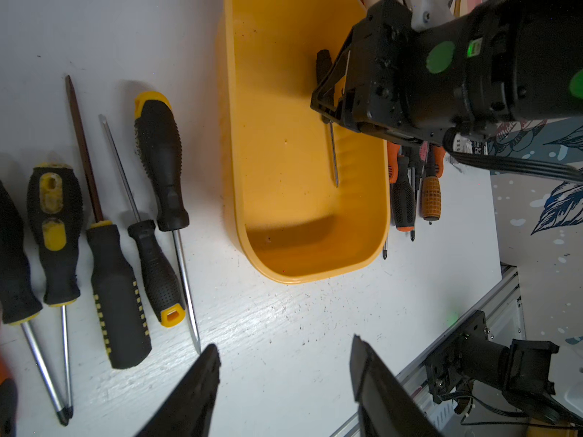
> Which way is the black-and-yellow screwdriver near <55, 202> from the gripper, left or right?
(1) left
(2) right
(1)
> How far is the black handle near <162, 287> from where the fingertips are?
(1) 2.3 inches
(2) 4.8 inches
(2)
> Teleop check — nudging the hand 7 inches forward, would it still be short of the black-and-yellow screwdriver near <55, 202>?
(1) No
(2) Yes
(1)
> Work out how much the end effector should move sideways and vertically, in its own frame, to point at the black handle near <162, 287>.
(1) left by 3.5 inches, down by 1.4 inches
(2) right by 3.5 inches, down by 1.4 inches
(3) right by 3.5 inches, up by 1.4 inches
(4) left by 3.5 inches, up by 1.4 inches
(1)
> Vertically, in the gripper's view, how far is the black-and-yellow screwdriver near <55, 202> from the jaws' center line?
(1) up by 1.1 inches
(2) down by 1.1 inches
(1)
